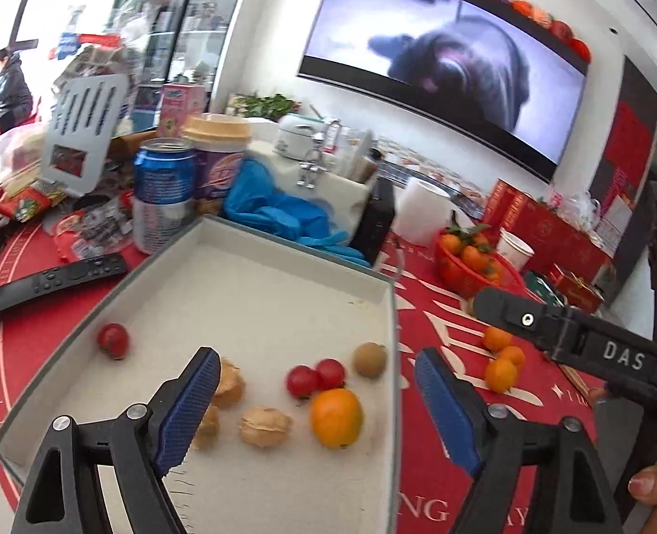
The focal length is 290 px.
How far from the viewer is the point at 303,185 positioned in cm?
32.6

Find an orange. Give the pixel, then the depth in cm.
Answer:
(337, 417), 15.4 cm

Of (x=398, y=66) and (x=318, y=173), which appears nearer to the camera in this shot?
(x=318, y=173)

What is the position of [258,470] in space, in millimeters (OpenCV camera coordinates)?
(-40, 118, 136)

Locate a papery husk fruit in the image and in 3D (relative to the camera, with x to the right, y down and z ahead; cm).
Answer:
(264, 426), at (-3.4, 8.8, 14.1)

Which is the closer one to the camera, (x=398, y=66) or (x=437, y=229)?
(x=437, y=229)

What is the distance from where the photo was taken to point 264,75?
5.560 feet

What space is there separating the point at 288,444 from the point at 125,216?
0.289 meters

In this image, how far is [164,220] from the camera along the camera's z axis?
244 mm

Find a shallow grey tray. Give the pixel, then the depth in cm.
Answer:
(276,244), 29.1 cm

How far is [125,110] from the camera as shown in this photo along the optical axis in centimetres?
29.7

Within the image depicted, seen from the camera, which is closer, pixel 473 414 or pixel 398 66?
pixel 473 414

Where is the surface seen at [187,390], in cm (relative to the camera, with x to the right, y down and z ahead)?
(-4.4, 3.9, 7.8)

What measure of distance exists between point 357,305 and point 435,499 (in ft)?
0.650

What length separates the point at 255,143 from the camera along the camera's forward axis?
13.60 inches

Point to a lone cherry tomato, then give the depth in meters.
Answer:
(112,339), 0.151 meters

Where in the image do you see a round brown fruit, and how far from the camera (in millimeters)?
(370, 359), 211 millimeters

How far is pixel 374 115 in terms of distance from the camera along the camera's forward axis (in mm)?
1707

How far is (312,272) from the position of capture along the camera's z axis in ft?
0.986

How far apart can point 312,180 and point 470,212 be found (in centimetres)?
151.8

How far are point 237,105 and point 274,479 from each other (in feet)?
6.810

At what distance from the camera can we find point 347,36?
4.675ft
